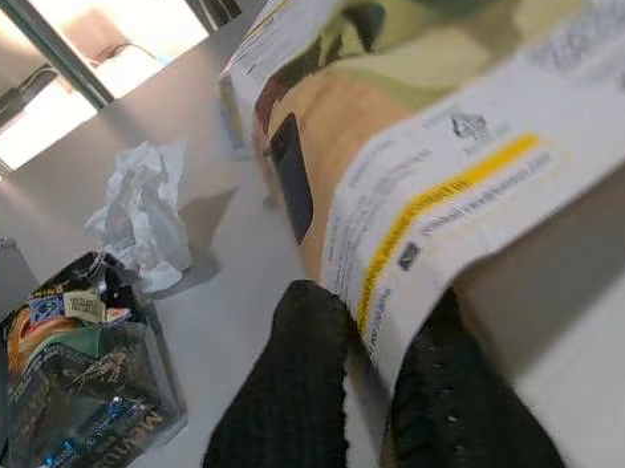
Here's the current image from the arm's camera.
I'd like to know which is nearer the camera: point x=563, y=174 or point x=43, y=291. Point x=563, y=174
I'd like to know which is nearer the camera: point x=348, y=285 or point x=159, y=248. Point x=348, y=285
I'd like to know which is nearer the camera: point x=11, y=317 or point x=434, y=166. Point x=434, y=166
